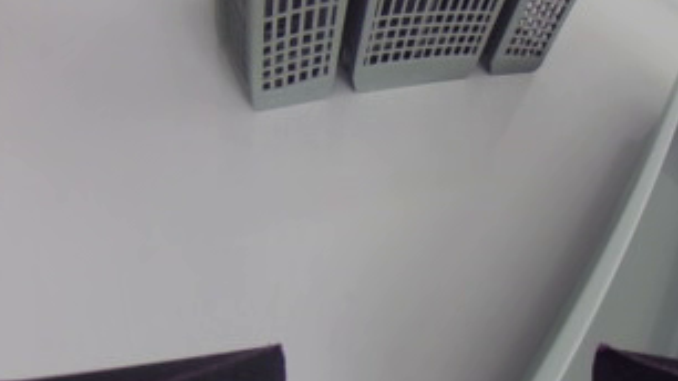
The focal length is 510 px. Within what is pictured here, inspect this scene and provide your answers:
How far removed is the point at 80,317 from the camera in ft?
0.676

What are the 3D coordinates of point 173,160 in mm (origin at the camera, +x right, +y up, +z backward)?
(-89, 17, -261)

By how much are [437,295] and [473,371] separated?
0.040 metres

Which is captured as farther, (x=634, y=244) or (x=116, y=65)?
(x=116, y=65)

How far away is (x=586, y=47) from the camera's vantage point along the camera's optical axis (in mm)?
378

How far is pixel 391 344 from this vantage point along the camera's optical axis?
21.3 centimetres

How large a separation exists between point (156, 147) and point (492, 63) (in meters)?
0.218

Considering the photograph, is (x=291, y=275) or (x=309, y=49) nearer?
(x=291, y=275)

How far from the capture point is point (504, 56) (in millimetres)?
315

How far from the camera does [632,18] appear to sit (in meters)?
0.431

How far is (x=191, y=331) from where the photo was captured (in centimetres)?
20.8

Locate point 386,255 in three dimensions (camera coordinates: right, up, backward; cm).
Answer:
(2.3, -3.1, -24.0)

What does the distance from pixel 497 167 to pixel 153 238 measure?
19.2cm

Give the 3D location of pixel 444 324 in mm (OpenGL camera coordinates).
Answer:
(47, -61, -220)

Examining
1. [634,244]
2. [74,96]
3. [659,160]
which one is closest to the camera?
[659,160]

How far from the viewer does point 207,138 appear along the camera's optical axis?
0.894 ft

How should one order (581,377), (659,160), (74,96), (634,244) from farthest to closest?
(74,96) > (634,244) > (659,160) > (581,377)

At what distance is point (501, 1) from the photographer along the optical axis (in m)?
0.273

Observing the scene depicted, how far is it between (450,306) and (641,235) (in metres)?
0.137

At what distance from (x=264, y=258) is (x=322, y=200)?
4.4 centimetres

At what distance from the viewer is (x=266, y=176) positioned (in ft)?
0.856

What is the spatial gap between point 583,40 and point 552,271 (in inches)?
9.58

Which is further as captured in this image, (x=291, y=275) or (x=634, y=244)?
(x=634, y=244)
